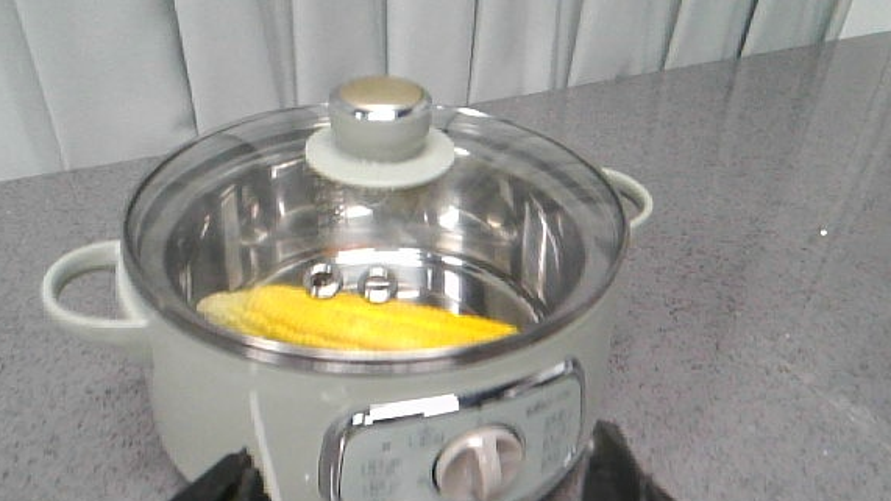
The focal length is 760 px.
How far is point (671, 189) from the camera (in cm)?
68.6
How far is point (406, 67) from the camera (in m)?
0.763
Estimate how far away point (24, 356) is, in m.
0.480
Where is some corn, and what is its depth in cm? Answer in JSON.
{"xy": [276, 311], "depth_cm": 37.9}
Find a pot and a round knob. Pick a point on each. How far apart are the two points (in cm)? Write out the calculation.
Pot: at (381, 194), depth ≈ 32.7 cm
Round knob: at (478, 465), depth ≈ 30.0 cm
Offset across the image ≈ 11.9 cm
Depth offset = 32.7 − 30.0 = 2.7 cm
Distance = √(offset across the image² + depth offset²) = √(11.9² + 2.7²) = 12.2 cm
